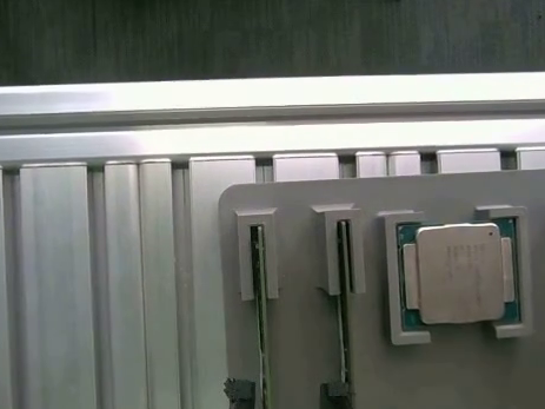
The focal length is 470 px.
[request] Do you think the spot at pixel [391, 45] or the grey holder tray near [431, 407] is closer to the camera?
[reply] The grey holder tray near [431, 407]
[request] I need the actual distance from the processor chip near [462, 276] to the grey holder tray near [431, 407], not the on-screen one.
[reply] 6.4cm
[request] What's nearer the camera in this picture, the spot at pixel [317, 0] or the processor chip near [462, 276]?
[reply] The processor chip near [462, 276]
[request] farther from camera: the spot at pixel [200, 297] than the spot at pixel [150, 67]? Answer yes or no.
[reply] No
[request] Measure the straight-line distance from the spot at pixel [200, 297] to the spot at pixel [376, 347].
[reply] 8.4cm
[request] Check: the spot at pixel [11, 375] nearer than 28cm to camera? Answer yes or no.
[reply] Yes
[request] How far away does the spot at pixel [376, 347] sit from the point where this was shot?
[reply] 21.1cm
